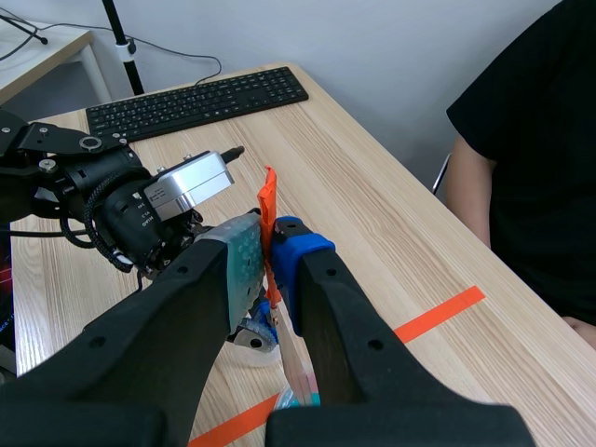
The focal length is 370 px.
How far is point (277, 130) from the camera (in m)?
0.700
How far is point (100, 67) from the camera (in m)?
1.015
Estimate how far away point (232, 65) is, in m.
0.915
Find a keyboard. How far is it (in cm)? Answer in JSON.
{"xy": [201, 97], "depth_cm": 73.7}
